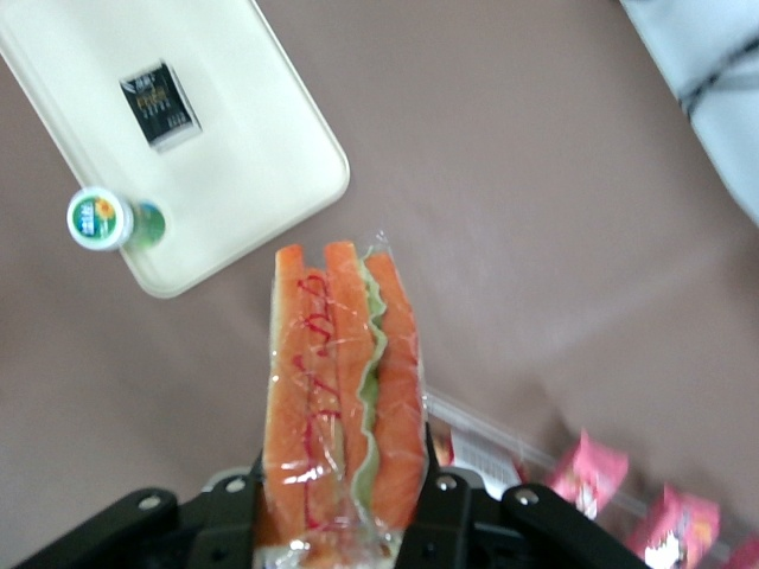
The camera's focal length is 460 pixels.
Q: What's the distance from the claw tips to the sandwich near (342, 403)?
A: 40 mm
